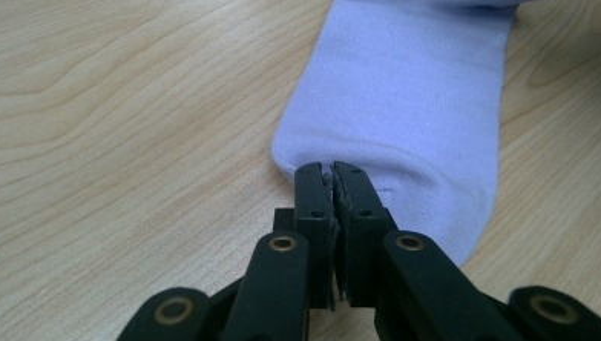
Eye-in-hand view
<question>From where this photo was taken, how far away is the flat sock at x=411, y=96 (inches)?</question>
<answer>5.5 inches</answer>
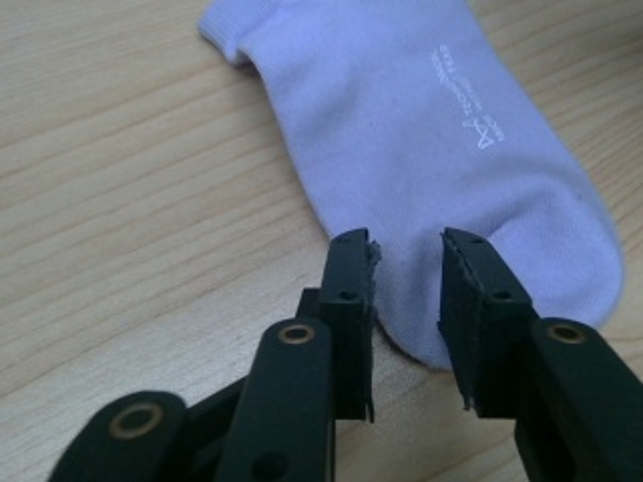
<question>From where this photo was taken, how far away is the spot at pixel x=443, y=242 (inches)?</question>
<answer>3.7 inches</answer>
